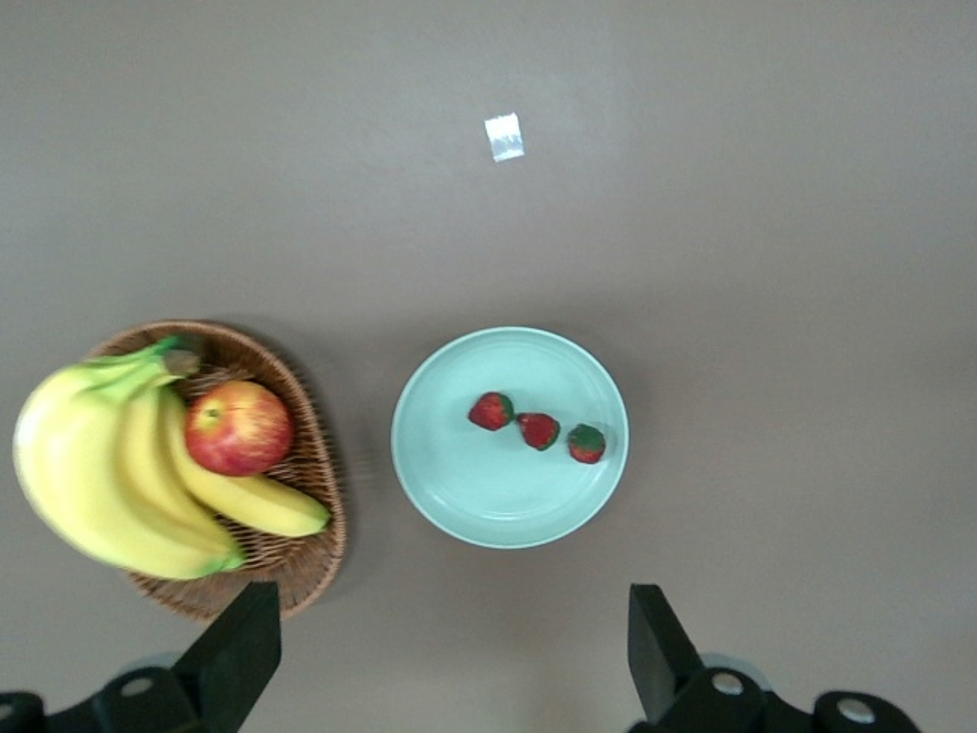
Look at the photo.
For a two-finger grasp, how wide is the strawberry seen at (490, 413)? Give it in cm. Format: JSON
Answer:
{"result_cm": 3.1}
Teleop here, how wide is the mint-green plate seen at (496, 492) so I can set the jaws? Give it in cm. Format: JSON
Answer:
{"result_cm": 19.7}
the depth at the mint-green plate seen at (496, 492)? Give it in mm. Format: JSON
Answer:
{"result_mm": 528}
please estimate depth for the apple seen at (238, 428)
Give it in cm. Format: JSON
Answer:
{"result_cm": 43.5}
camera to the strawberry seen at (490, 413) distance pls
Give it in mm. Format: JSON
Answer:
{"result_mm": 481}
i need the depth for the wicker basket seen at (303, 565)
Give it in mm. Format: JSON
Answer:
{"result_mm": 530}
